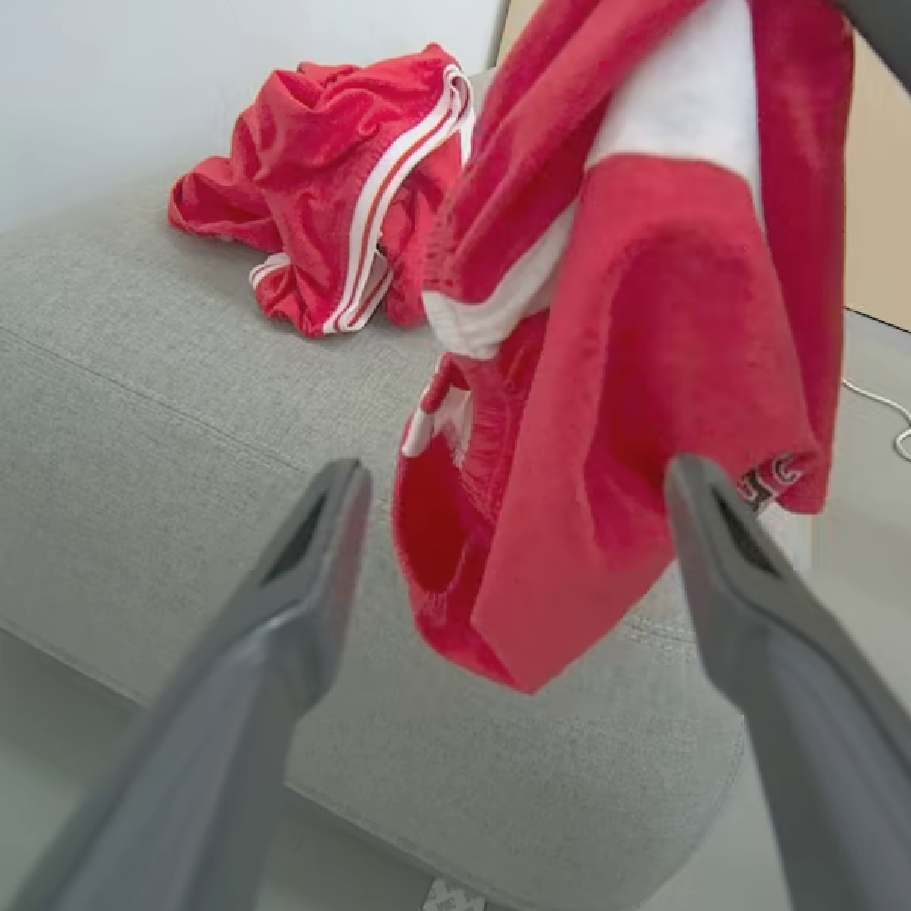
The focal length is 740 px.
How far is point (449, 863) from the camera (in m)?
0.438
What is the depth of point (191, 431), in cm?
37.7
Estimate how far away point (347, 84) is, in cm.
37.9
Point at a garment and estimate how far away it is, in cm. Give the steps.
Pixel: (323, 193)
Endpoints: (280, 319), (346, 65)
Span in the image = √((346 − 280)² + (319 − 65)²) = 262 px
True span ≈ 13.9 cm
Distance from the camera = focal length × true span ÷ span in the image = 740 × 13.9 ÷ 262 = 39.3 cm
